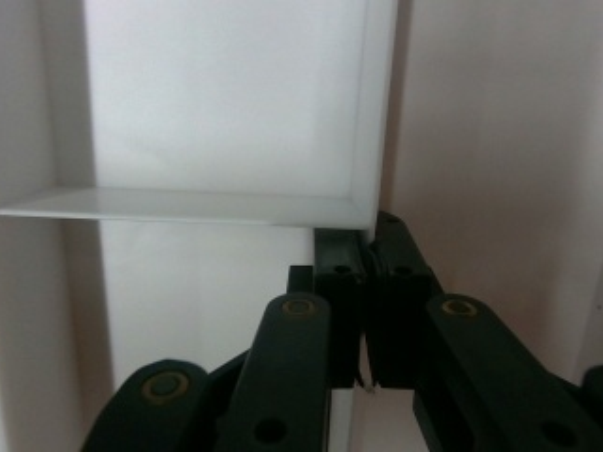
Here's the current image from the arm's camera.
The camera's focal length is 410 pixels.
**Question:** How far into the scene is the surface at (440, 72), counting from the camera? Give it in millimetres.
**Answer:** Approximately 149 mm.

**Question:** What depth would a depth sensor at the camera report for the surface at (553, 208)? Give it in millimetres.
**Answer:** About 160 mm from the camera.

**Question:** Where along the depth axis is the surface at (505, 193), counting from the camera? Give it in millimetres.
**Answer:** It's about 160 mm away.

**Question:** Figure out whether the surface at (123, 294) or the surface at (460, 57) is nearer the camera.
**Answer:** The surface at (460, 57) is closer.

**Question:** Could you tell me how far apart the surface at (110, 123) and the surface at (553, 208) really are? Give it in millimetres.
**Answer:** Roughly 175 mm.

